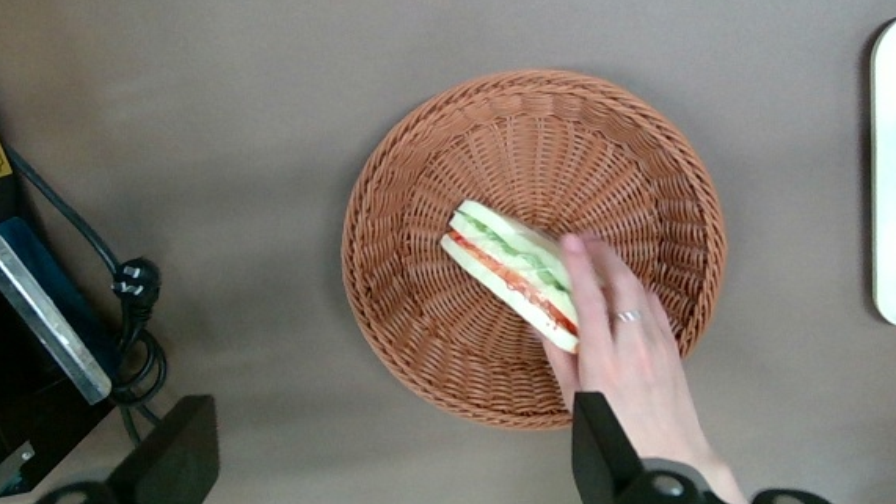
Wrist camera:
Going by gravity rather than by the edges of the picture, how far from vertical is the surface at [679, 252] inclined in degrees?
30°.

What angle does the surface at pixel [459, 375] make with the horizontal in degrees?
59°.

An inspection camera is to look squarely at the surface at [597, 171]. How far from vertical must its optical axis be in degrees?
5°.

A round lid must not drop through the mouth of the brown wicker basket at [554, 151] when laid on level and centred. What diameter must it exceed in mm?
271 mm.

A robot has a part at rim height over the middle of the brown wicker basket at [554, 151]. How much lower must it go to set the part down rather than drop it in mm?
43 mm.

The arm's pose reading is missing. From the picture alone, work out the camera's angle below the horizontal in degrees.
69°.

